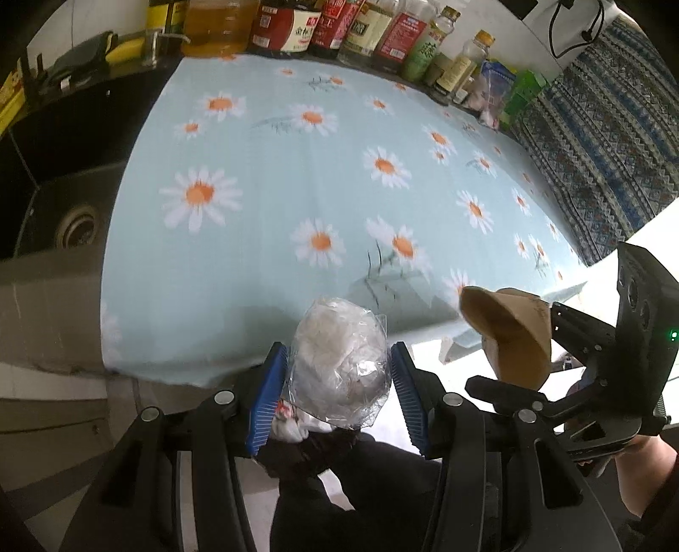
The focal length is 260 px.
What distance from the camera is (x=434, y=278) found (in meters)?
0.224

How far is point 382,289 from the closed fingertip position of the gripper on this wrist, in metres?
0.082

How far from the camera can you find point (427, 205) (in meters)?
0.257

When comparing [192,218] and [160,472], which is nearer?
[160,472]

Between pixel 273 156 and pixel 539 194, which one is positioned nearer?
pixel 273 156

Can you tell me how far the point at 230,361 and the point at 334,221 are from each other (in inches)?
5.14

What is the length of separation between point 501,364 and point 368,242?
0.136 m

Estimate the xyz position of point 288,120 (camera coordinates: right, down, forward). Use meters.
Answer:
(-0.055, -0.173, 0.235)

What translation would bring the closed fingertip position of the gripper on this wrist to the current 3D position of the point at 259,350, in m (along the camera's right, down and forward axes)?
(-0.050, 0.007, 0.022)

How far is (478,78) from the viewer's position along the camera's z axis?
0.398 metres

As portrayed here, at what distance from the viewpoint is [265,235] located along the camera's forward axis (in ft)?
0.593

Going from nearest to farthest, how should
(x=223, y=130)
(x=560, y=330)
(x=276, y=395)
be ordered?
(x=276, y=395) → (x=560, y=330) → (x=223, y=130)

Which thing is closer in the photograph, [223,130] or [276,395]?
[276,395]

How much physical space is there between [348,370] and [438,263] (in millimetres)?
170

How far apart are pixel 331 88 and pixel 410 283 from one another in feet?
0.954

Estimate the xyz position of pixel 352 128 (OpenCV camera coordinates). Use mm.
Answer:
(13, -179, 265)

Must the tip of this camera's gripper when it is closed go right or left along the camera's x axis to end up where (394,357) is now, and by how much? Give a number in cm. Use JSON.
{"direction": "right", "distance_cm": 2.4}

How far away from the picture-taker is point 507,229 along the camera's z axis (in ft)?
1.027

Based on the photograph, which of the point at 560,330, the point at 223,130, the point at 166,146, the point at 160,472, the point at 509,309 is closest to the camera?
the point at 160,472

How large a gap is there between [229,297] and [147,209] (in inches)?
3.87

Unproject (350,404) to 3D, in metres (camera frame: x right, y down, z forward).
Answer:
(0.004, 0.048, 0.098)

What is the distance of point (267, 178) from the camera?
199 millimetres

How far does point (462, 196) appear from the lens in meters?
0.293

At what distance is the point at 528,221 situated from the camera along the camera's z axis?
359 millimetres

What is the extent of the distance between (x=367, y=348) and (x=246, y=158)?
190 millimetres

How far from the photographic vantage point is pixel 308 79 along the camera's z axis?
0.284 meters

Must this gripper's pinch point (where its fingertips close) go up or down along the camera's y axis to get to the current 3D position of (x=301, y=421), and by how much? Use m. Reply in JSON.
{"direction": "down", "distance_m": 0.253}
